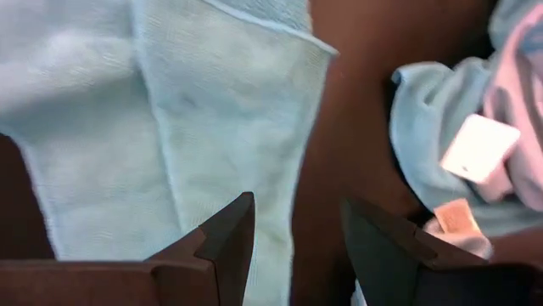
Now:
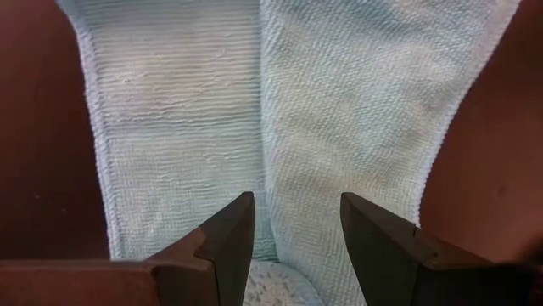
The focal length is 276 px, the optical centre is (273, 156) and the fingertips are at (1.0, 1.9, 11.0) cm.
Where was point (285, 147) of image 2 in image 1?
[191, 199]
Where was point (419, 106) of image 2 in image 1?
[274, 157]
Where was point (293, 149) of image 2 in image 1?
[197, 199]
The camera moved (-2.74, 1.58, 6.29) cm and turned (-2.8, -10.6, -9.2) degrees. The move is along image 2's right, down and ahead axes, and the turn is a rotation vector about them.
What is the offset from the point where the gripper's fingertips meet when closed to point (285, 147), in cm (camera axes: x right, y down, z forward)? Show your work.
In image 1: (191, 199)
Lens distortion: small
With the camera's turn undone = (191, 199) rotated by (2.8, 10.6, 9.2) degrees = (240, 175)
Parallax in x = 240 - 285 = -45 px
Pixels from centre = 240 - 273 = -33 px
Depth = (focal length * move right - pixels from centre * move ahead) / parallax = (276 * (-2.74) - (-33) * 6.29) / (-45) = (-756.24 - (-207.57)) / (-45) = -548.67 / (-45) = 12.2 cm
Right of the camera = (x - centre x) * depth / focal length = (285 - 273) * 12.2 / 276 = 0.5 cm
Down from the camera = (y - centre y) * depth / focal length = (147 - 156) * 12.2 / 276 = -0.4 cm
From the fingertips = (right, down, depth) - fingertips = (0.5, -0.4, 12.2) - (1.0, 1.9, 11.0) = (-0.5, -2.3, 1.2) cm
Is that point where the fingertips would close? no
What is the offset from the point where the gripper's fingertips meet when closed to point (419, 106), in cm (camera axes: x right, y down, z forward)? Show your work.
In image 1: (274, 157)
Lens distortion: small
With the camera's turn undone = (274, 157) rotated by (2.8, 10.6, 9.2) degrees = (326, 148)
Parallax in x = 326 - 419 = -93 px
Pixels from centre = 326 - 273 = 53 px
Depth = (focal length * move right - pixels from centre * move ahead) / parallax = (276 * (-2.74) - 53 * 6.29) / (-93) = (-756.24 - 333.37) / (-93) = -1089.61 / (-93) = 11.7 cm
Right of the camera = (x - centre x) * depth / focal length = (419 - 273) * 11.7 / 276 = 6.2 cm
Down from the camera = (y - centre y) * depth / focal length = (106 - 156) * 11.7 / 276 = -2.1 cm
From the fingertips = (right, down, depth) - fingertips = (6.2, -2.1, 11.7) - (1.0, 1.9, 11.0) = (5.2, -4.0, 0.7) cm
Is that point where the fingertips would close? no
